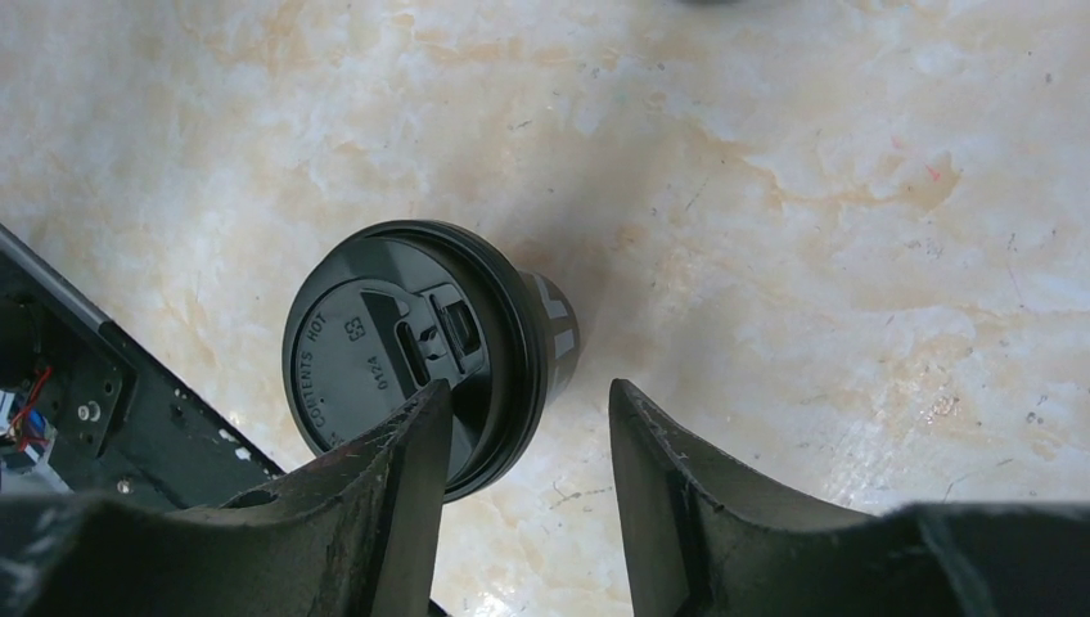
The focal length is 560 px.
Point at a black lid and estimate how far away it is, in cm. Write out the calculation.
Pixel: (414, 309)
Endpoints: (293, 306), (543, 395)
Size in pixels = sqrt((543 - 293)**2 + (395 - 306)**2) = 265 px
Real size ~ 8.3 cm
Distance = focal length * real size / size in pixels = 560 * 8.3 / 265 = 17.5 cm
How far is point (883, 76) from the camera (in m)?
0.204
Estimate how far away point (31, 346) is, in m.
0.365
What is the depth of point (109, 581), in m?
0.034
